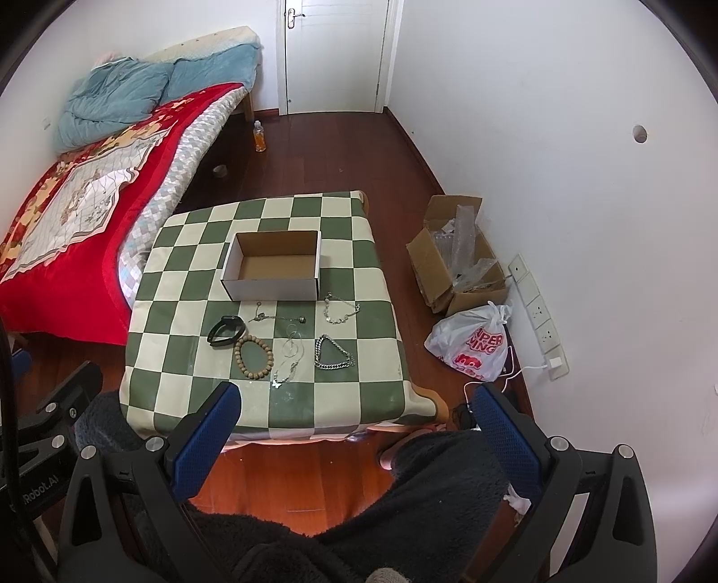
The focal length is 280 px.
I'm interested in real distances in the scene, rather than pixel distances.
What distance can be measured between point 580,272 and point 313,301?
720 mm

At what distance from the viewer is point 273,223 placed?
0.64 m

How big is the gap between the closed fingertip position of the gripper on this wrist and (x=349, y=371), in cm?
35.3

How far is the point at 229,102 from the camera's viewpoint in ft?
3.92

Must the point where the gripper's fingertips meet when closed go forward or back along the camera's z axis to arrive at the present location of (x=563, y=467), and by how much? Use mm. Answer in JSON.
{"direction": "back", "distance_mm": 79}

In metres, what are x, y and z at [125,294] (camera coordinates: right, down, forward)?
(-0.614, -0.027, 0.547)

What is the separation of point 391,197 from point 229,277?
3.840 ft

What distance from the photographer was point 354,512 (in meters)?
0.69

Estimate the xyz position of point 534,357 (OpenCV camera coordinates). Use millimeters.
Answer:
(613, 180, 805)

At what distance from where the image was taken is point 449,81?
102.5 cm

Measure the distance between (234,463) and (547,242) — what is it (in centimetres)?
122.5

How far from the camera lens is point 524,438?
0.223 feet

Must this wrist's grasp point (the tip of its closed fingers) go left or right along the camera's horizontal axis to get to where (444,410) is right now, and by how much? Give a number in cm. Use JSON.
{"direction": "right", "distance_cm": 17.1}

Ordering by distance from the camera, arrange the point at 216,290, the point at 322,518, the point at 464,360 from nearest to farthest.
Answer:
the point at 216,290
the point at 322,518
the point at 464,360

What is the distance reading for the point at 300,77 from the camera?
1.72m

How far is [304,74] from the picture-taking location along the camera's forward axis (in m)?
1.70

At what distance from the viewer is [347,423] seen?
0.43 meters

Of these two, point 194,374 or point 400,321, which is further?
point 400,321

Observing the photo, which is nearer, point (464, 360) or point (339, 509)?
point (339, 509)

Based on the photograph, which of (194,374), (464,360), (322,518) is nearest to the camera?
(194,374)

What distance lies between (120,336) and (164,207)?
437 millimetres

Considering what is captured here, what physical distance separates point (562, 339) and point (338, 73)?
8.079 feet

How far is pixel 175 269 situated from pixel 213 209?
0.710ft

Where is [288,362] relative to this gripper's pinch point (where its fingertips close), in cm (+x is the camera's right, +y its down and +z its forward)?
(-12.1, 6.4, 34.4)

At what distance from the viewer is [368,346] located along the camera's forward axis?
0.50m

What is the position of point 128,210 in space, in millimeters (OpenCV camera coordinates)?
(-697, -290, 591)

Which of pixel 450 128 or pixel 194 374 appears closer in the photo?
pixel 194 374
